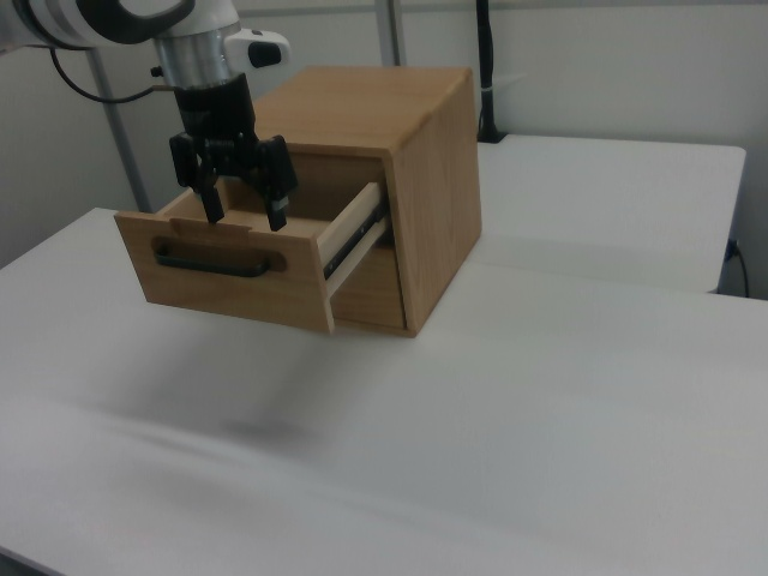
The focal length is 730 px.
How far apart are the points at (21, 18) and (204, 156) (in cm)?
21.0
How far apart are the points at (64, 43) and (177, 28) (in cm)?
10.3
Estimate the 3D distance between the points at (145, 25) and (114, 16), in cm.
2.9
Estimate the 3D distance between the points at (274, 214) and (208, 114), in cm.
12.5
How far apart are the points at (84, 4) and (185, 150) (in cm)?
23.1
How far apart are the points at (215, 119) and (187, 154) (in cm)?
9.2
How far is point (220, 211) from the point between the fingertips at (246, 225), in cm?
4.4
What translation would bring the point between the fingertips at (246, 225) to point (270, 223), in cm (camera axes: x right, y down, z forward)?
3.3, 0.2, -3.6
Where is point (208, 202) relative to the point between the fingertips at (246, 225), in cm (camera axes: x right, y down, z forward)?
-4.4, -2.6, 0.2
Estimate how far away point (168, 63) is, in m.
0.705
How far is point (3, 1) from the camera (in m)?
0.645
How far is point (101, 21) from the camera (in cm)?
60.5
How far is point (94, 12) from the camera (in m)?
0.600
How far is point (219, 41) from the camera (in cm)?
69.8
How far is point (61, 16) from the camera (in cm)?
61.5
